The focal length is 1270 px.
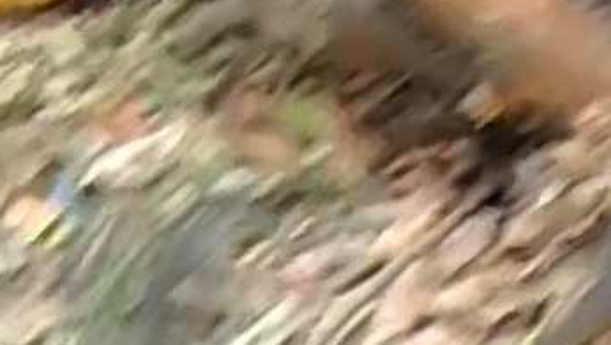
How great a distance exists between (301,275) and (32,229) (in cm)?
29.4

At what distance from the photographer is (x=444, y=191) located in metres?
1.142

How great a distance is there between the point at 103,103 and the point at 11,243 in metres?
0.275

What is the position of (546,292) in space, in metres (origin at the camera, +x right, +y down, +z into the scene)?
(0.187, 0.093, 0.983)

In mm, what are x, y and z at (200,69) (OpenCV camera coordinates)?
(-123, -119, 1482)

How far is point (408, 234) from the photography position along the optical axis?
3.584 feet

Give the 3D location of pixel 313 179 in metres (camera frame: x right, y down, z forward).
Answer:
(0.007, 0.007, 1.190)

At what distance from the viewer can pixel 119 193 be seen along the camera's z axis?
4.030 feet

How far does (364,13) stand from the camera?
1.123 metres

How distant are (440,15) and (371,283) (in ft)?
0.767

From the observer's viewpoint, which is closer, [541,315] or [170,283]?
[541,315]

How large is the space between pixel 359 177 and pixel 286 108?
13.1 cm

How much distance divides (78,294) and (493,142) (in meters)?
0.393

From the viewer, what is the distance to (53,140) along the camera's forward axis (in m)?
1.370

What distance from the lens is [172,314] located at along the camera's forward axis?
1118 mm

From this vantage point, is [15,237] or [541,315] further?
[15,237]

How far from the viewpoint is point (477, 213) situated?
3.574 ft

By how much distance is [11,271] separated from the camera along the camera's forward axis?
3.795 ft

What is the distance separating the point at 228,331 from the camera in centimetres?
106.4

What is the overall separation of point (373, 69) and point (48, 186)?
357 mm
